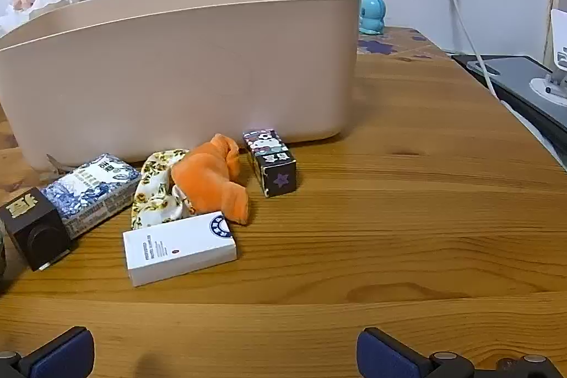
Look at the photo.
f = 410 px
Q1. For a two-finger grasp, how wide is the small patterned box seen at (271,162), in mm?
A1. 25 mm

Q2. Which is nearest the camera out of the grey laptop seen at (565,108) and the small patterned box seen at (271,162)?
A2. the small patterned box

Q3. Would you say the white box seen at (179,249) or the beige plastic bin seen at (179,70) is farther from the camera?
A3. the beige plastic bin

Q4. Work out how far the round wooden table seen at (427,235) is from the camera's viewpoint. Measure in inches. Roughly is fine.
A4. 9 in

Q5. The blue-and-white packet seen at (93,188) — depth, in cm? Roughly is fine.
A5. 25 cm

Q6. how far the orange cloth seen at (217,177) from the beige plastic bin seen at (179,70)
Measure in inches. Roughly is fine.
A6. 3 in

